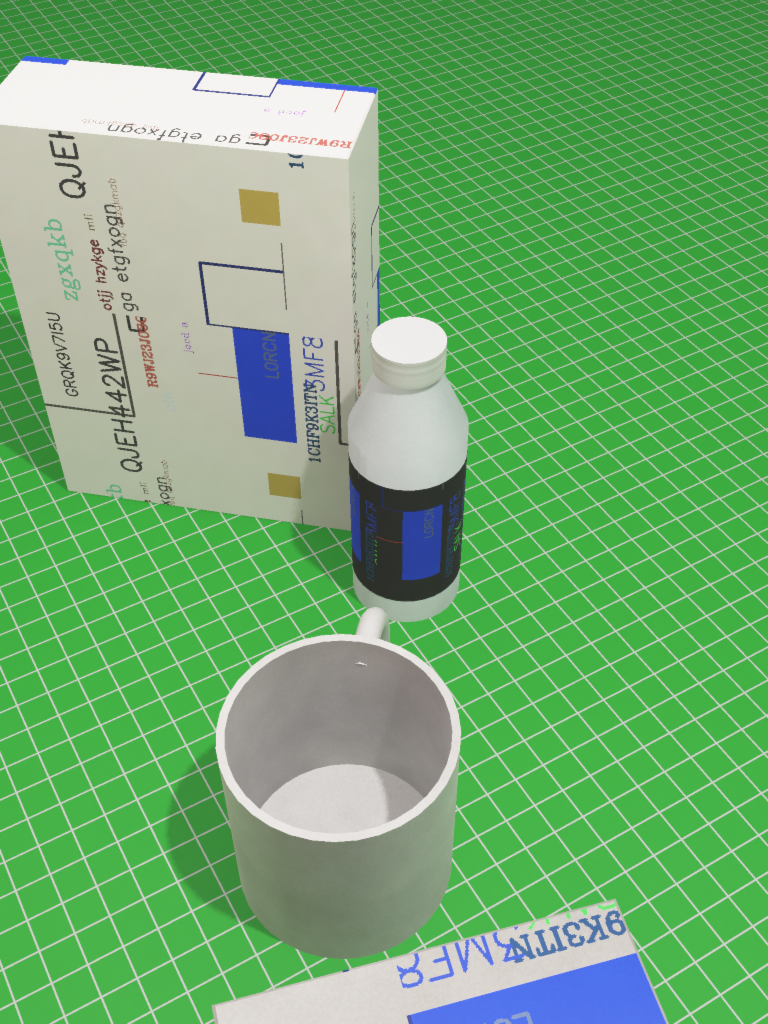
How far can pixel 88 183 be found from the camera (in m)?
0.494

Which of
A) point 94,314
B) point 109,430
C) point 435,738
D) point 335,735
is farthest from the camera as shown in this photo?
point 109,430

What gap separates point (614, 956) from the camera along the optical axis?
0.283 m

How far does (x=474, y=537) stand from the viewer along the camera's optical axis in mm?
609

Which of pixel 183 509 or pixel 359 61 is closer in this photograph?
pixel 183 509

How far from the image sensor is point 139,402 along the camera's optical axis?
577 millimetres

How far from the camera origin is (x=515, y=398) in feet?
2.240

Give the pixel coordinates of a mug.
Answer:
(341, 772)

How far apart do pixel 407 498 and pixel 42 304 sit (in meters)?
0.187

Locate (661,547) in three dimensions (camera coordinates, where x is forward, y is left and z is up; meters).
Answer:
(0.604, -0.137, -0.018)

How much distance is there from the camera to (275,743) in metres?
0.483

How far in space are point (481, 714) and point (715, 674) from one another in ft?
0.356

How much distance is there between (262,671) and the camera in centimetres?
44.7

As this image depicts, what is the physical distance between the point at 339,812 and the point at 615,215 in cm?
47.8

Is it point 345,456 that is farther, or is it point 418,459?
point 345,456

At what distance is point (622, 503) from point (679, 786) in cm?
16.5

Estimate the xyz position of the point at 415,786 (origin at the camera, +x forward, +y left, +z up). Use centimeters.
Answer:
(50.4, -1.3, -11.3)

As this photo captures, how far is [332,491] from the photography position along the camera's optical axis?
1.949 ft
